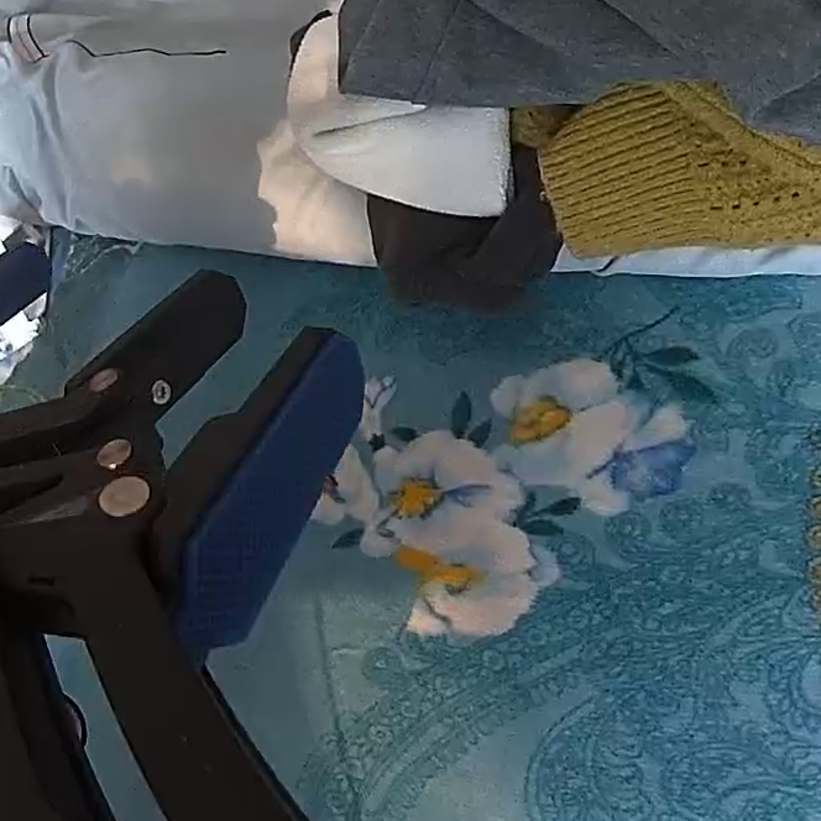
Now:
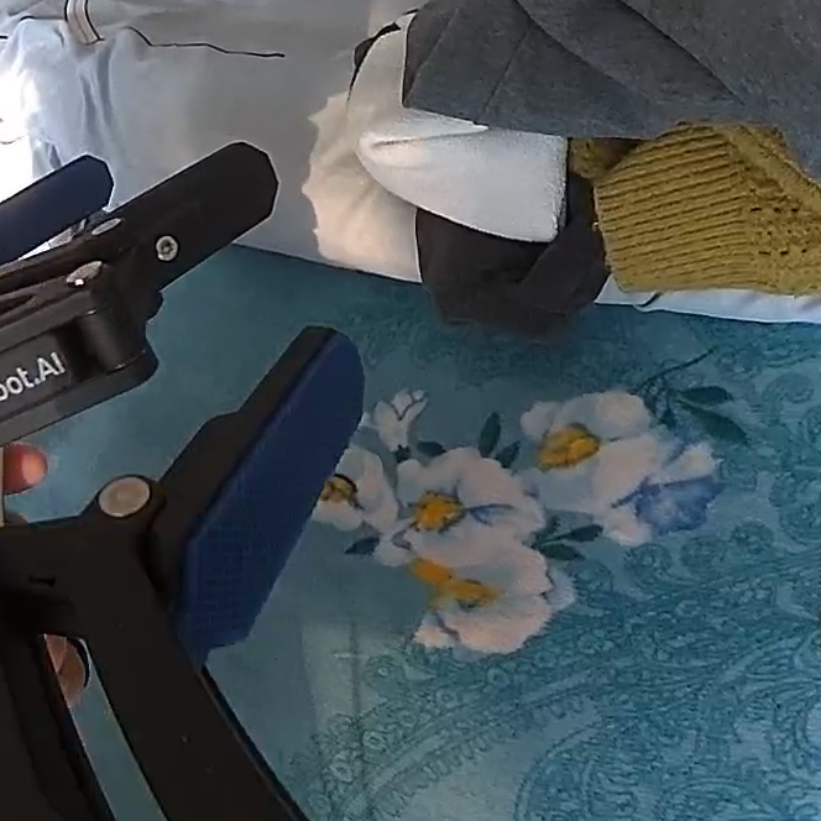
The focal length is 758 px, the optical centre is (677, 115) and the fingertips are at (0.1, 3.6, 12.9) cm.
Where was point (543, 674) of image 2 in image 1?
[536, 652]
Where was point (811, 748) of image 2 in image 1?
[809, 707]
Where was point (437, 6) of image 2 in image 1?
out of view
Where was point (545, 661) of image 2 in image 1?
[537, 639]
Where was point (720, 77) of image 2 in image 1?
[654, 35]
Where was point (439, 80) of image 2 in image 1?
[373, 62]
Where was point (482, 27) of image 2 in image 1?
[412, 4]
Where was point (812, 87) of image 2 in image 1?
[750, 37]
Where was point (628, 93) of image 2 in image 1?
[563, 58]
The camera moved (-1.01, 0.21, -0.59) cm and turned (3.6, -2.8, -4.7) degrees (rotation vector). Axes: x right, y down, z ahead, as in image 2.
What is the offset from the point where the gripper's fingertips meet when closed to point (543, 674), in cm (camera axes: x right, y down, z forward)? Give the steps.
Same point in image 1: (536, 652)
Lens distortion: too large to triangulate
Depth by eye ~ 25.3 cm
Right of the camera ~ -5.7 cm
Down from the camera ~ 23.7 cm
Offset = (right, down, depth) - fingertips = (-5.7, 23.7, 25.3) - (0.1, 3.6, 12.9) = (-5.8, 20.1, 12.4) cm
Would closing now pinch that exact spot? no
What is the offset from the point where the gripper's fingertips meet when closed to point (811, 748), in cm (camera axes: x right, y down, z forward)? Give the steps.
Same point in image 1: (809, 707)
Lens distortion: too large to triangulate
Depth by eye ~ 21.5 cm
Right of the camera ~ 5.3 cm
Down from the camera ~ 24.7 cm
Offset = (right, down, depth) - fingertips = (5.3, 24.7, 21.5) - (0.1, 3.6, 12.9) = (5.2, 21.1, 8.6) cm
Would closing now pinch that exact spot? no
